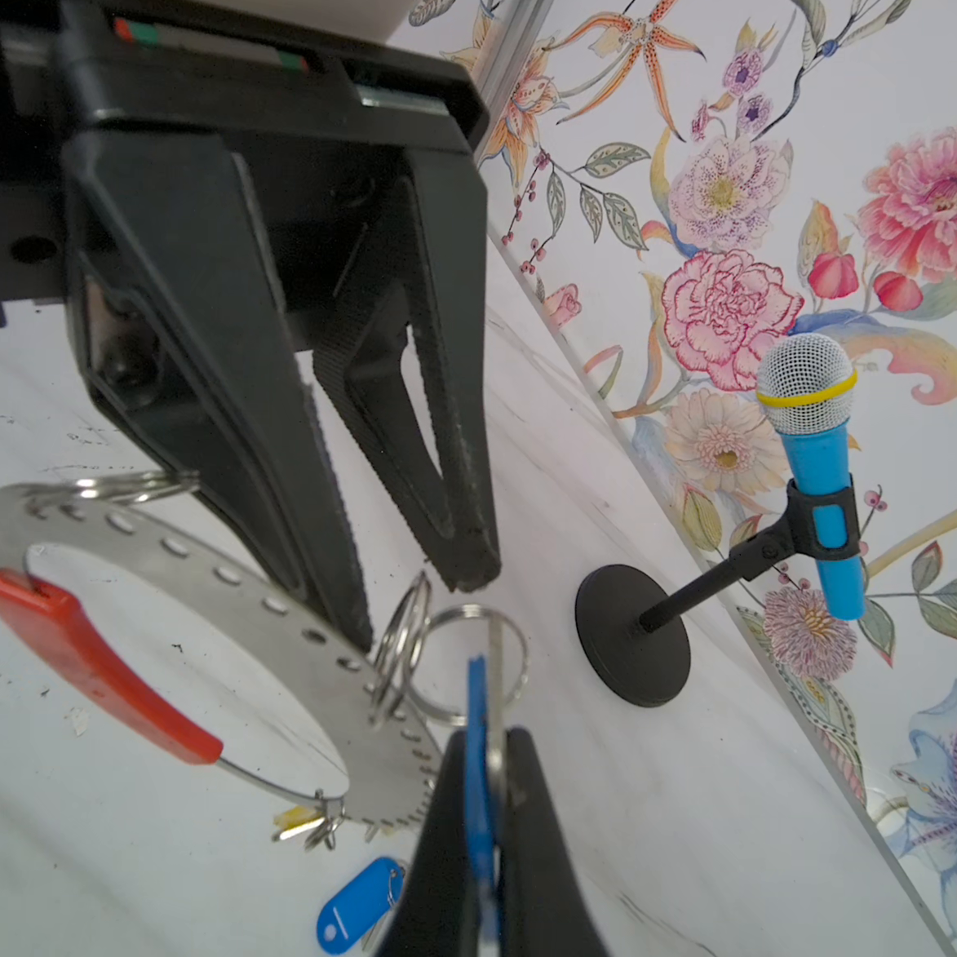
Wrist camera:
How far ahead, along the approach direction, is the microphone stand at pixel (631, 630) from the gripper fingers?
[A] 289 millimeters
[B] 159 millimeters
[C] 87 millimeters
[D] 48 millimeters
[A]

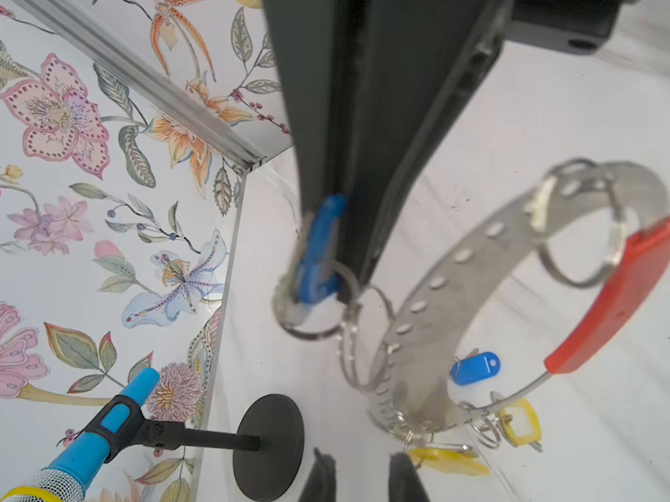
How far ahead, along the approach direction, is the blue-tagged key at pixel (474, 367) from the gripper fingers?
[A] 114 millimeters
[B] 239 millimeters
[B]

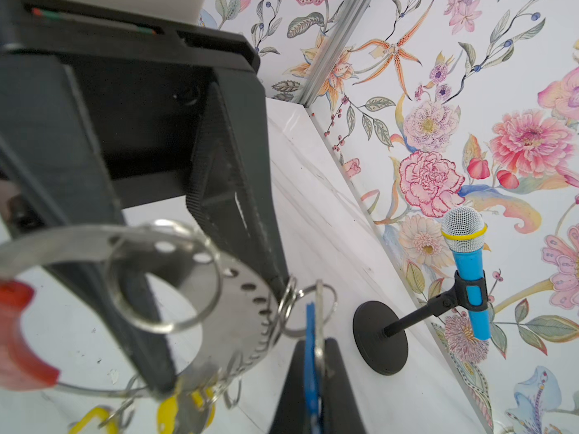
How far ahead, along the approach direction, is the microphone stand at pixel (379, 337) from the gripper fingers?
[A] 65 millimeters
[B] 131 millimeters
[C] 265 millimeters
[C]

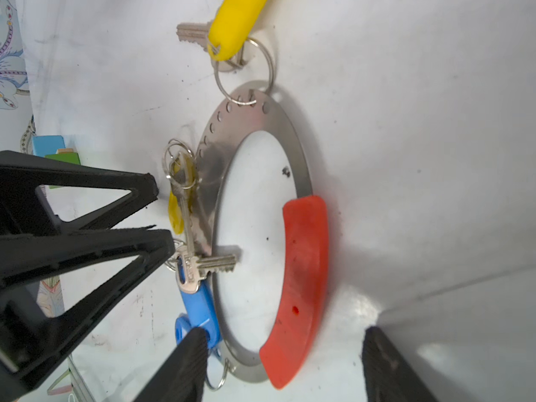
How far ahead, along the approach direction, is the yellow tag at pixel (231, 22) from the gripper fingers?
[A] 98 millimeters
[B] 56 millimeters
[B]

